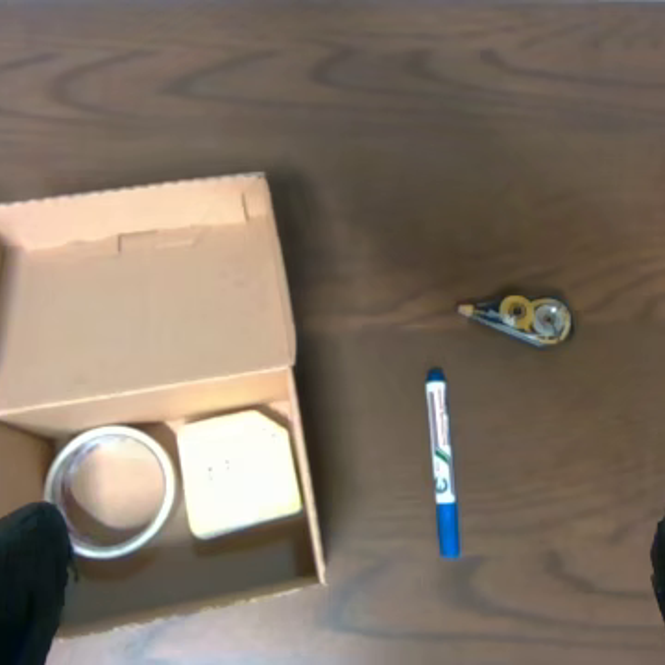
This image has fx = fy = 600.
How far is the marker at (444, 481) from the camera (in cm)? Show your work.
Physical size ≈ 14.4 cm
Edge pixels: (434, 368), (451, 556)
Size in the image = √((451 - 434)² + (556 - 368)²) = 189 px
Depth = focal length × physical size / size in the image = 600 × 14.4 / 189 = 45.7 cm
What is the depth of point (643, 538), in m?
0.464
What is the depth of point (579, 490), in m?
0.471
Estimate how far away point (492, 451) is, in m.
0.475
